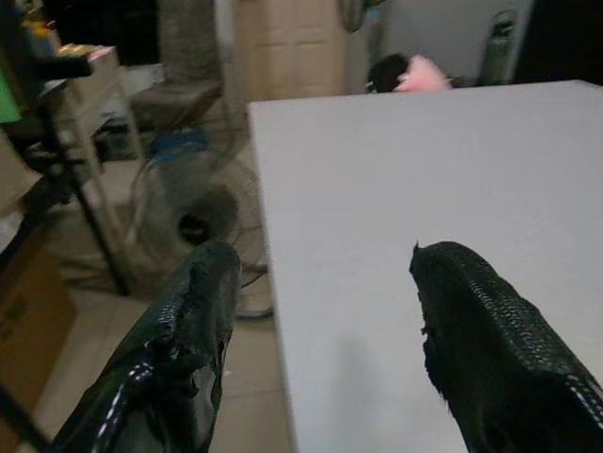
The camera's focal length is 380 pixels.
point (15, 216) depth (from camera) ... 69 cm
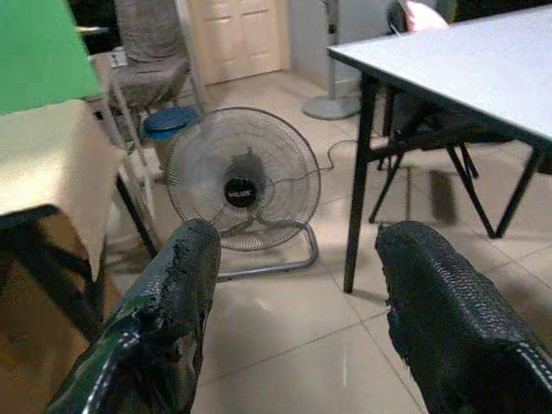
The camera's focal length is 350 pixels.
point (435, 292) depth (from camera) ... 7 cm
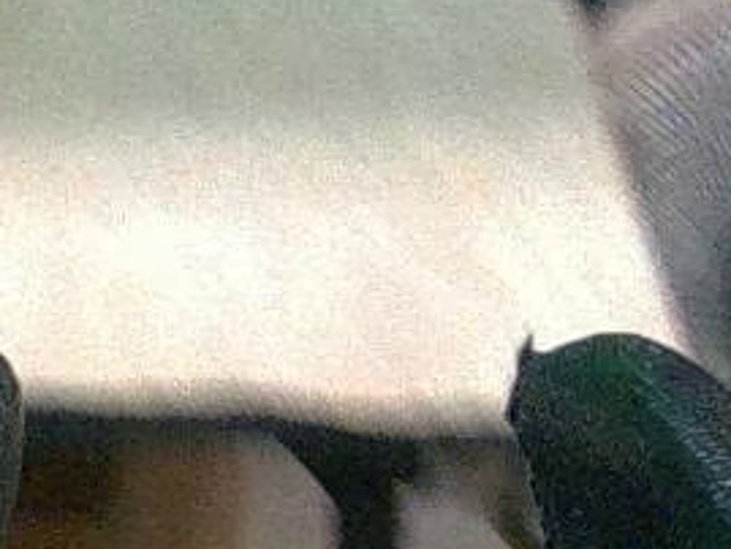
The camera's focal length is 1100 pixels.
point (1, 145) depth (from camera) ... 36 cm
